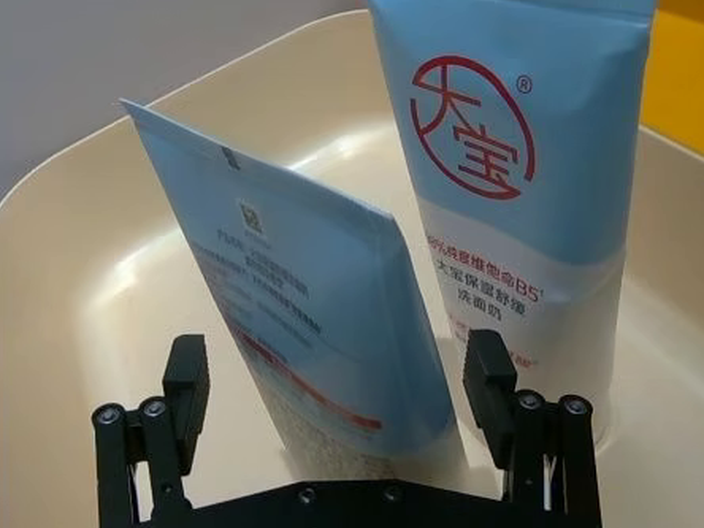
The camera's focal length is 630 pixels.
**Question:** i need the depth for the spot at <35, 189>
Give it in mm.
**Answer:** 327mm.

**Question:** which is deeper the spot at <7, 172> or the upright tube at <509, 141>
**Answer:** The spot at <7, 172>.

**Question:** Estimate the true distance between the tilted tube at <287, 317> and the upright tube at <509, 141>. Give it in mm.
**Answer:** 65mm.

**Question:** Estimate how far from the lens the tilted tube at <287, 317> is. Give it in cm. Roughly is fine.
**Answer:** 12cm.

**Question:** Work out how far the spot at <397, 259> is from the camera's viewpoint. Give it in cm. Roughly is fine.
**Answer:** 9cm.

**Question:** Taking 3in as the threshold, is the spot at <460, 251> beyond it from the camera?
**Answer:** Yep.

